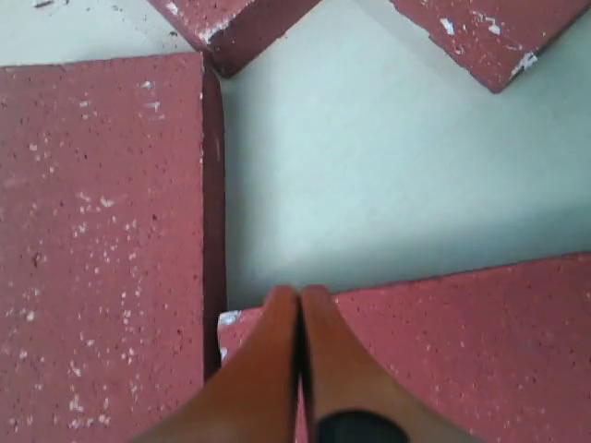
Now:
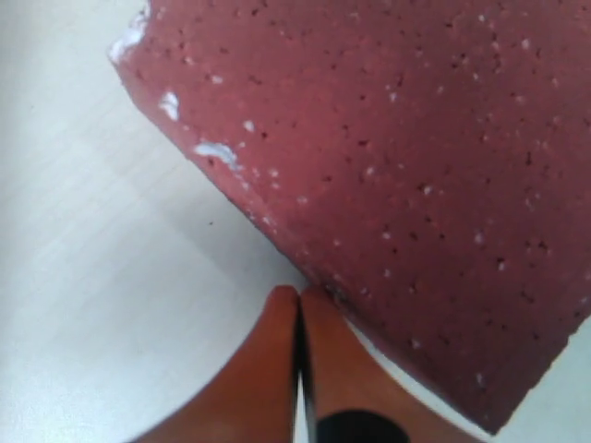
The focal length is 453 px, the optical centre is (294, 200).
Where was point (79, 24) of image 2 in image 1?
[274, 234]
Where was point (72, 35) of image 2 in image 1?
[270, 239]
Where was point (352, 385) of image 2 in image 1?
on the gripper
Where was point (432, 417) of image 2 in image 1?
on the gripper
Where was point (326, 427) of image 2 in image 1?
on the gripper
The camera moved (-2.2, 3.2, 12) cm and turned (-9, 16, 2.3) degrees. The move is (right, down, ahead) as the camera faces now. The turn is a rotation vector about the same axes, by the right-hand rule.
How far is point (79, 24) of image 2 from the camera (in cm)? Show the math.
In image 1: (274, 234)
Lens distortion: small
Corrected for the turn = (274, 234) rotated by (9, -16, -2.3) degrees = (142, 166)
Parallax in y = 166 - 24 = 142 px
Pixels from centre = 166 - 200 = -34 px
Depth = (focal length · move down - pixels from centre · move ahead) / parallax = (453 · 3.2 - (-34) · 12) / 142 = (1449.6 - (-408)) / 142 = 1857.6 / 142 = 13.1 cm
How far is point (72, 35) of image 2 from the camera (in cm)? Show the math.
In image 1: (270, 239)
Lens distortion: small
Corrected for the turn = (270, 239) rotated by (9, -16, -2.3) degrees = (138, 171)
Parallax in y = 171 - 35 = 136 px
Pixels from centre = 171 - 200 = -29 px
Depth = (focal length · move down - pixels from centre · move ahead) / parallax = (453 · 3.2 - (-29) · 12) / 136 = (1449.6 - (-348)) / 136 = 1797.6 / 136 = 13.2 cm
